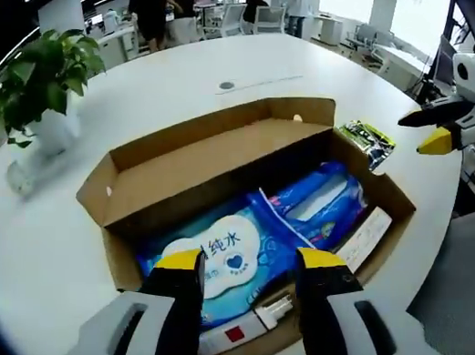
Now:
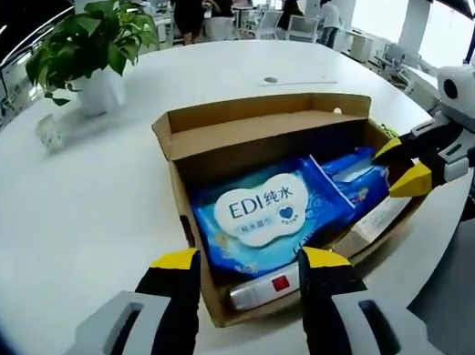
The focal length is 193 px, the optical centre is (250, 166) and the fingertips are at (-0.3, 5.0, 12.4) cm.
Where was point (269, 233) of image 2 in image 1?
[219, 284]
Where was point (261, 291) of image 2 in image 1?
[216, 341]
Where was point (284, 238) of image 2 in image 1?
[236, 288]
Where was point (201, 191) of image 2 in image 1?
[148, 242]
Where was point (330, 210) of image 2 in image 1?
[286, 255]
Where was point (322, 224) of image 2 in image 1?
[275, 274]
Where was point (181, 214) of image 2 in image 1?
[117, 287]
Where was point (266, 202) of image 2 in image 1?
[212, 252]
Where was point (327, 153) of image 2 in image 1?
[288, 174]
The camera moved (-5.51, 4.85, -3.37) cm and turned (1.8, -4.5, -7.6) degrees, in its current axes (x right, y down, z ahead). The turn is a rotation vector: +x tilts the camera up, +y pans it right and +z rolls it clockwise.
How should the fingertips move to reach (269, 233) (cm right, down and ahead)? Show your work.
In image 1: (219, 284)
Lens distortion: too large to triangulate
Estimated depth ≈ 19.8 cm
Right of the camera ≈ 2.1 cm
Down from the camera ≈ 7.2 cm
From the fingertips = (right, down, depth) - fingertips = (2.1, 7.2, 19.8) - (-0.3, 5.0, 12.4) = (2.4, 2.2, 7.4) cm
Between the fingers? no
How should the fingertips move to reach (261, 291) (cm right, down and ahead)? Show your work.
In image 1: (216, 341)
Lens distortion: too large to triangulate
Estimated depth ≈ 15.6 cm
Right of the camera ≈ 1.0 cm
Down from the camera ≈ 12.0 cm
From the fingertips = (right, down, depth) - fingertips = (1.0, 12.0, 15.6) - (-0.3, 5.0, 12.4) = (1.3, 7.0, 3.2) cm
Between the fingers? no
